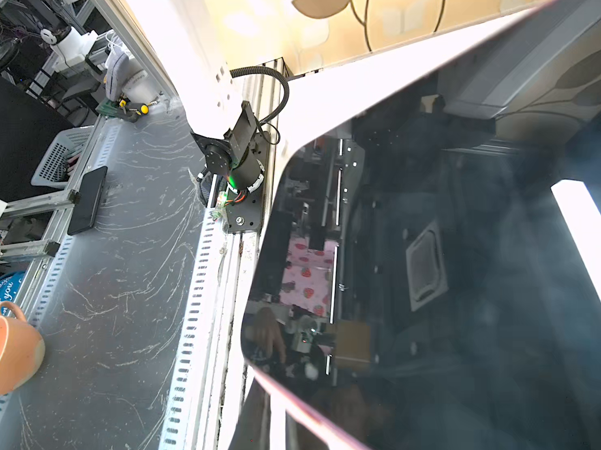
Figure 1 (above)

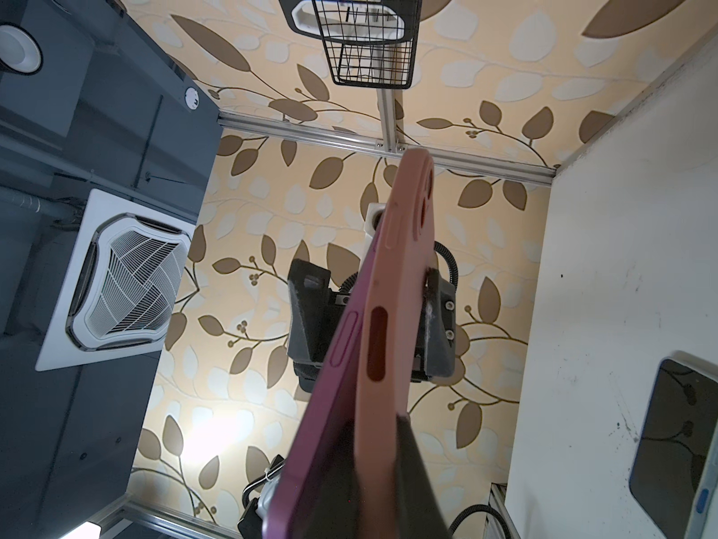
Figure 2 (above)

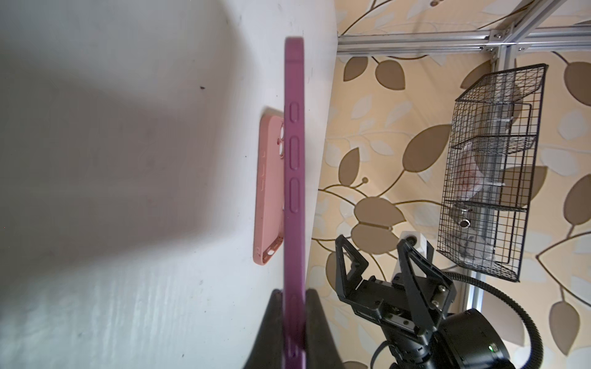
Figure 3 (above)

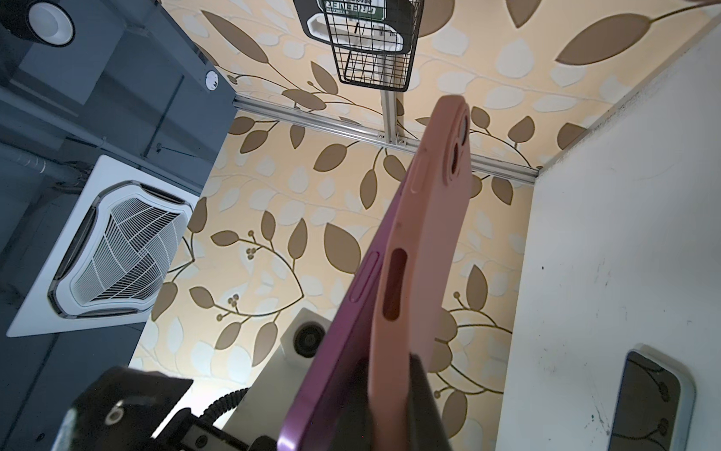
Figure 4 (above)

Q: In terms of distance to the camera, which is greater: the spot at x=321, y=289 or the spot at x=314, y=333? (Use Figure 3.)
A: The spot at x=321, y=289
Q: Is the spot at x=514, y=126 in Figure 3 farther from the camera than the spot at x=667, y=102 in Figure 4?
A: Yep
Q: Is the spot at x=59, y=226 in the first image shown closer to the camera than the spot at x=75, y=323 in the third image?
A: Nope
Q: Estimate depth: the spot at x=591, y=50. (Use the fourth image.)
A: About 392 mm
